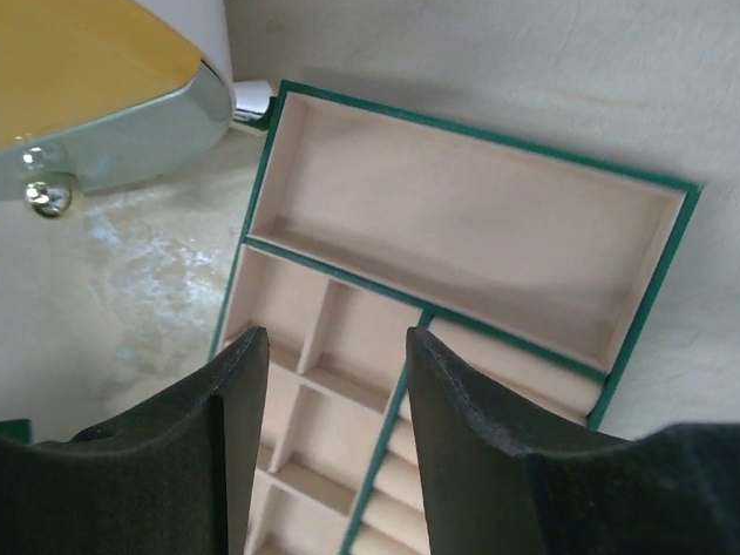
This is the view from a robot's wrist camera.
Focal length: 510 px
1. Do you think the spot at pixel x=466, y=417 or the spot at pixel x=224, y=170 is closer to the camera? Tell me briefly.
The spot at pixel x=466, y=417.
2. distance from camera to the spot at pixel x=306, y=505? Tell me briefly.
Depth: 238 millimeters.
3. Can you tell how far the spot at pixel x=381, y=177 is from the camera? Answer in a sentence.
It's 216 millimeters away.
4. Camera distance of the spot at pixel x=609, y=136? Tell me briefly.
188 millimeters from the camera.
5. Can you tell me which is farther away, the spot at pixel x=156, y=129 or the spot at pixel x=28, y=351? Answer in a sentence.
The spot at pixel x=28, y=351 is the more distant one.
6. How much distance lies between the spot at pixel x=28, y=351 and the spot at pixel x=306, y=505, point to point? Tell me briefly.
Around 203 millimeters.
